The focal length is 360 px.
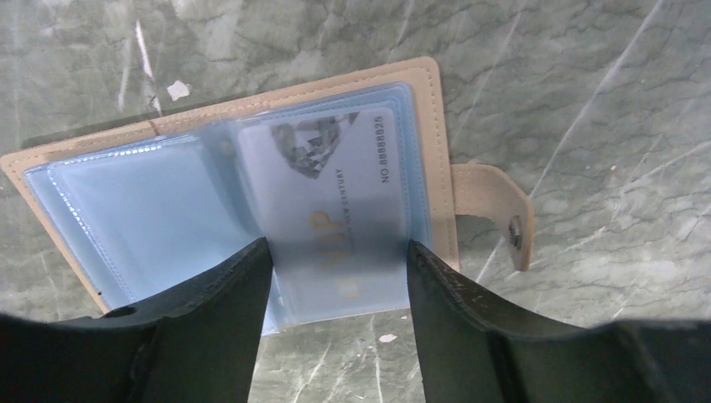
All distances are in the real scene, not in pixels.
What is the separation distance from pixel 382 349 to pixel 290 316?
5.2 centimetres

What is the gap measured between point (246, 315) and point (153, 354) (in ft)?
0.164

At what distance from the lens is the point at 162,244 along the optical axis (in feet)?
0.479

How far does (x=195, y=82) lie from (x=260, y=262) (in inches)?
2.60

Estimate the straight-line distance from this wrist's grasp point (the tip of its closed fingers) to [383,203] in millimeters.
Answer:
26

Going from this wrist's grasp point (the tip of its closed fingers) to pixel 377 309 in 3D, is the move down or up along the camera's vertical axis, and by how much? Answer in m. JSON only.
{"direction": "down", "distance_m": 0.031}

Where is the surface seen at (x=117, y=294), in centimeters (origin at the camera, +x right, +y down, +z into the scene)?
(-10.4, 4.0, 15.7)

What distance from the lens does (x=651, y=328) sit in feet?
0.109

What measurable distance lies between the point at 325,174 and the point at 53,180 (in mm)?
105

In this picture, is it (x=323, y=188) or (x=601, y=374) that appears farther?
(x=323, y=188)

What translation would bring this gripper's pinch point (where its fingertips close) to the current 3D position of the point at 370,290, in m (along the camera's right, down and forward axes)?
(0.013, 0.020, 0.010)

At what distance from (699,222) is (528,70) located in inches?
4.19

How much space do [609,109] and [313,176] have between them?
0.366 feet

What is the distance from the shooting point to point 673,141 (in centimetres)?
13.7

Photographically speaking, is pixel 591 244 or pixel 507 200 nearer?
pixel 507 200

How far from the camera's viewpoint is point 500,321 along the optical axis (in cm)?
6.8

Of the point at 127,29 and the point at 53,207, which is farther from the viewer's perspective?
the point at 53,207

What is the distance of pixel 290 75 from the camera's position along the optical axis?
0.124 m

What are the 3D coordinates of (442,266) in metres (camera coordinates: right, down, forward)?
(0.027, 0.019, 0.111)

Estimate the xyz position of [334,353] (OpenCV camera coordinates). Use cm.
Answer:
(-1.0, 7.6, 18.4)

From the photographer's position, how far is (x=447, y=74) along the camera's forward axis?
12.5 centimetres

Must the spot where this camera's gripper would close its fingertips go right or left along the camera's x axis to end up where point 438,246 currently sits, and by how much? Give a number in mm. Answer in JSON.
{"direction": "right", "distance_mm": 42}

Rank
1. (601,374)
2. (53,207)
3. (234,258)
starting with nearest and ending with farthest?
(601,374), (234,258), (53,207)

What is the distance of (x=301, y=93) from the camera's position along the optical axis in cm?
12.6

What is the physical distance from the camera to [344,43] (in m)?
0.120

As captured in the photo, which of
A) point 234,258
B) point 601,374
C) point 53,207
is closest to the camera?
point 601,374

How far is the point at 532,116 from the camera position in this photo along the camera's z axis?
0.132 m
